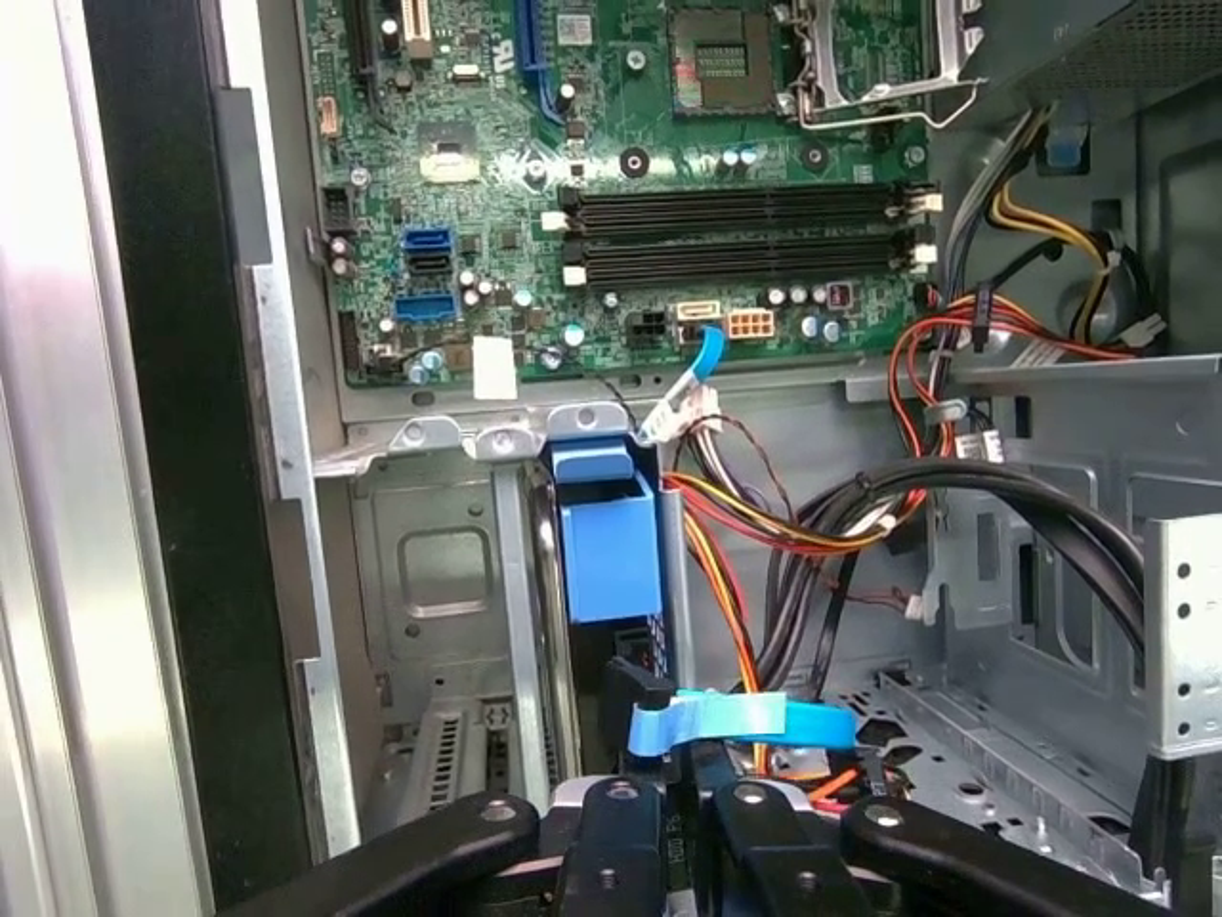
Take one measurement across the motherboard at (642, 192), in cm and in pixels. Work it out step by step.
True size ≈ 24.0 cm
Edges: (321, 192), (927, 192)
Size in pixels = 927 - 321 = 606 px
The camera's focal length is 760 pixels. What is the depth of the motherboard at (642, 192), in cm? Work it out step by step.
Distance = focal length * true size / size in pixels = 760 * 24.0 / 606 = 30.1 cm
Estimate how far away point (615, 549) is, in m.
0.169
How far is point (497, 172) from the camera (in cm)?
29.6
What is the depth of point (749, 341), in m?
0.316
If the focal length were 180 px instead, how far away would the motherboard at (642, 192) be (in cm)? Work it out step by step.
Distance = focal length * true size / size in pixels = 180 * 24.0 / 606 = 7.1 cm
